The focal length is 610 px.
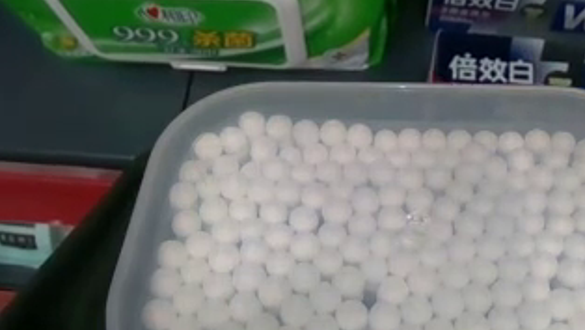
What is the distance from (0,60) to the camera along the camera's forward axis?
363mm

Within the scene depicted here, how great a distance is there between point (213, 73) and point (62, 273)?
10.48 inches

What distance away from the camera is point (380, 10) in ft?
0.936

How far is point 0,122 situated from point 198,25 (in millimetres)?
133

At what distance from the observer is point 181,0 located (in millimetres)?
276

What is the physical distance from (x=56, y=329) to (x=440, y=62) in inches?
8.60

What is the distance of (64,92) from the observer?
1.150 feet

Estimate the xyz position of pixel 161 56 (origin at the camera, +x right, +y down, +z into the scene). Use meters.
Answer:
(-0.068, -0.055, 0.326)

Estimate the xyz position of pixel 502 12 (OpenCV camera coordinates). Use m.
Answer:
(0.111, -0.081, 0.320)

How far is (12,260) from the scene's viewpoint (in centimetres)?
73.3

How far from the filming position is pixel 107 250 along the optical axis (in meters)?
0.095

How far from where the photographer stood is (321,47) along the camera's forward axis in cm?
30.8

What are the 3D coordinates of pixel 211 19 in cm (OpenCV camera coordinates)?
(-3.7, -6.6, 28.7)

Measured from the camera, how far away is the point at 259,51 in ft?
1.008

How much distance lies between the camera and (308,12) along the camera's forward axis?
0.911ft
